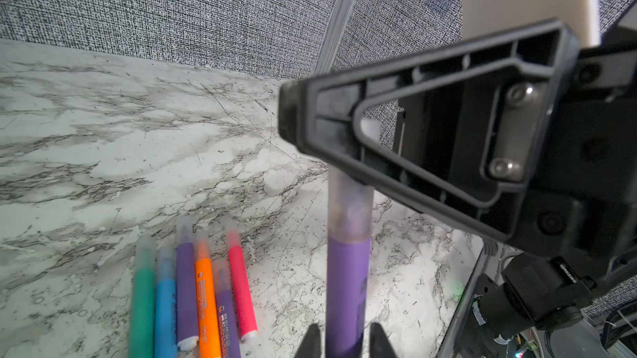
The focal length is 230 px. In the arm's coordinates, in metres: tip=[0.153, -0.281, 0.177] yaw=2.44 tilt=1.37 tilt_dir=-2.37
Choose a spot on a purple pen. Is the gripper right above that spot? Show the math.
Purple pen: at (347, 289)
Going straight down, the gripper lands at: (342, 333)
Gap right in the picture ~ -0.010 m, after correcting for the viewing angle (in raw pixels, the point is right of the landing spot)
Gap up in the picture ~ 0.004 m
Picture right, in the arm's axes = (cos(yaw), sin(yaw)) = (cos(2.44), sin(2.44)) = (-0.764, 0.645)
Picture up, in the arm's axes = (-sin(yaw), cos(yaw)) = (-0.645, -0.764)
Move = gap right * picture right + gap up * picture up = -0.010 * (-0.764, 0.645) + 0.004 * (-0.645, -0.764) = (0.005, -0.010) m
New position = tip + move = (0.153, -0.281) + (0.005, -0.010) = (0.158, -0.291) m
Distance to move = sqrt(0.005**2 + (-0.010)**2) = 0.011 m
Lined up (within 0.02 m)? 0.011 < 0.02, so yes
